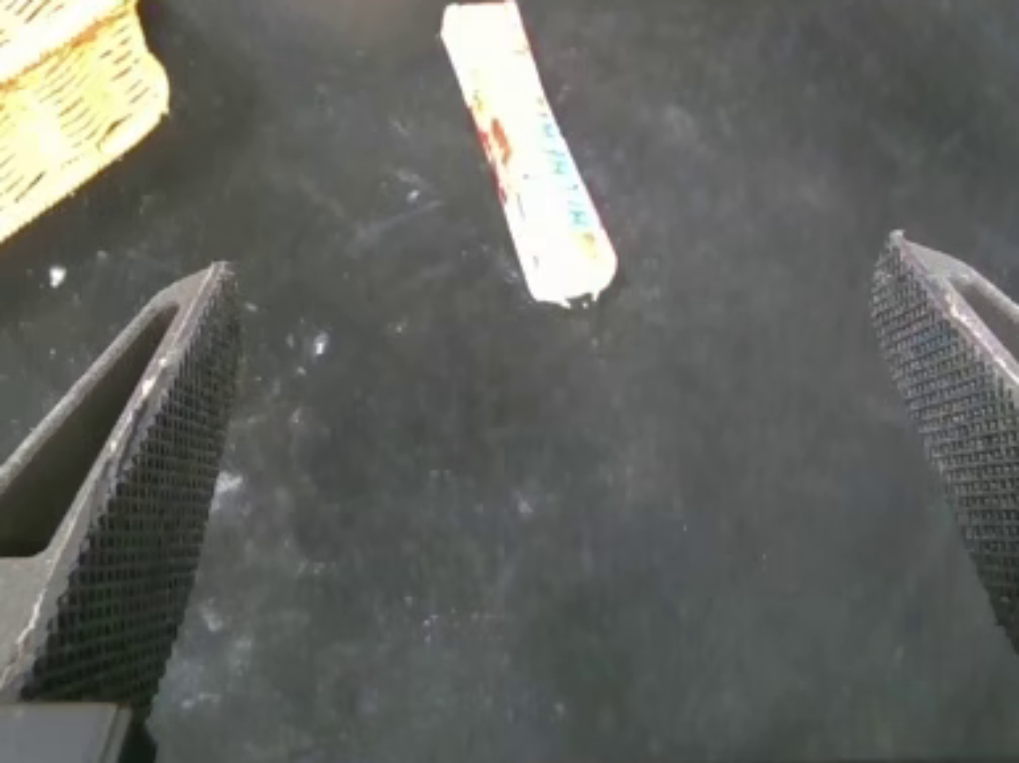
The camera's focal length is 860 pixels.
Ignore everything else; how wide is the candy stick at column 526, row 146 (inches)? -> 1.2 inches
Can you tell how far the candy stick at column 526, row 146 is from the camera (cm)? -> 31.4 centimeters
